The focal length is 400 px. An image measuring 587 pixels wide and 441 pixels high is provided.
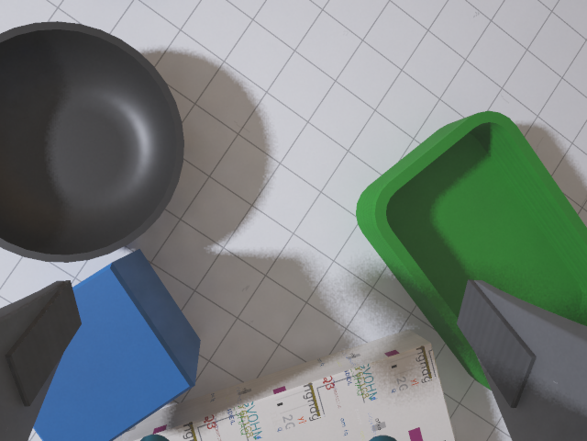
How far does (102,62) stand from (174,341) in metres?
0.117

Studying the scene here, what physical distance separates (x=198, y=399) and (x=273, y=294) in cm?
5.9

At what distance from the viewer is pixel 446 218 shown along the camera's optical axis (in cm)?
20.3

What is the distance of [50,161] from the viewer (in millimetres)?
165

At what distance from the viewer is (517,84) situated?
21.2cm

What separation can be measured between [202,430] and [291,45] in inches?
6.93

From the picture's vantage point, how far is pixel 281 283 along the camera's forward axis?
0.191 metres

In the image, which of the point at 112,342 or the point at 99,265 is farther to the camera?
the point at 99,265

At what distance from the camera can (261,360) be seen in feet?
0.623

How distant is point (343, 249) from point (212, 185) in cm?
7.0

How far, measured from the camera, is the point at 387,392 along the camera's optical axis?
0.178 meters

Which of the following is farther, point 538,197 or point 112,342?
point 538,197

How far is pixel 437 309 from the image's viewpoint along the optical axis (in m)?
0.181

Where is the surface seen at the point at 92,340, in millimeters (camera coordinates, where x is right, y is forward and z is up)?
(-67, 127, -40)

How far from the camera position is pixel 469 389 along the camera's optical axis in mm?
211

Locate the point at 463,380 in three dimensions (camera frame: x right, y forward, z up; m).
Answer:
(0.086, 0.210, -0.082)

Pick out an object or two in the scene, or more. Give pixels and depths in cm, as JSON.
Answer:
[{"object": "bowl", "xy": [58, 141], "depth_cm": 16.6}, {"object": "block", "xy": [119, 356], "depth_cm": 12.9}, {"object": "tray", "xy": [487, 231], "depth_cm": 20.7}]
